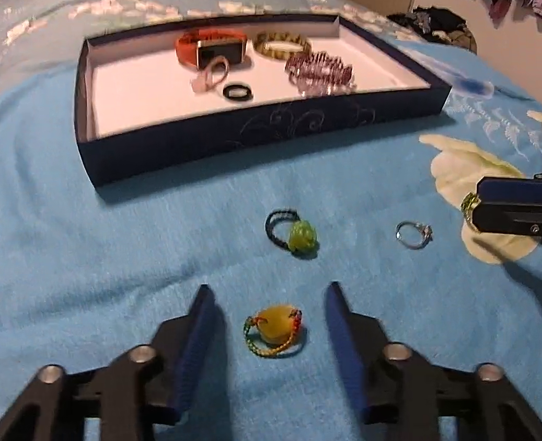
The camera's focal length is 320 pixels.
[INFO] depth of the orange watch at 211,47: 243 millimeters.
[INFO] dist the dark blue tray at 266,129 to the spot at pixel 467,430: 180 millimeters.
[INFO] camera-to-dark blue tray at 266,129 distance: 191 millimeters.
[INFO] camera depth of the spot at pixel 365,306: 137 millimeters.
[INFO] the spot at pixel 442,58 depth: 392 millimeters.
